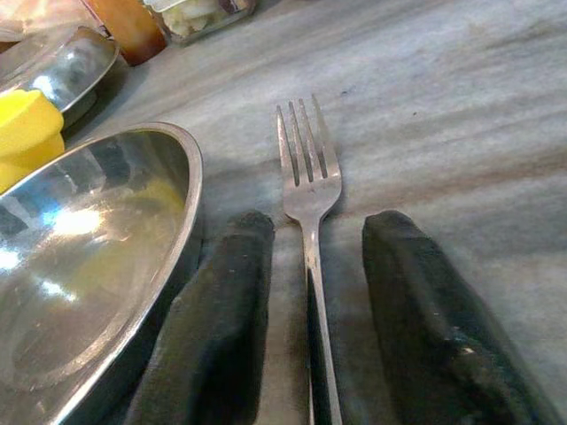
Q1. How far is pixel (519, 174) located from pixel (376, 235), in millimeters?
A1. 43

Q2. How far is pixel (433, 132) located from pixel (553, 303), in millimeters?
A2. 66

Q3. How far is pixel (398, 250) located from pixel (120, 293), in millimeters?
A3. 99

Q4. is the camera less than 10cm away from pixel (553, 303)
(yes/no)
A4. yes

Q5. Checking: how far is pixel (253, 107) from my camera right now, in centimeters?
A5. 18.7

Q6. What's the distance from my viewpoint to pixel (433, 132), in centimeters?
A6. 12.2

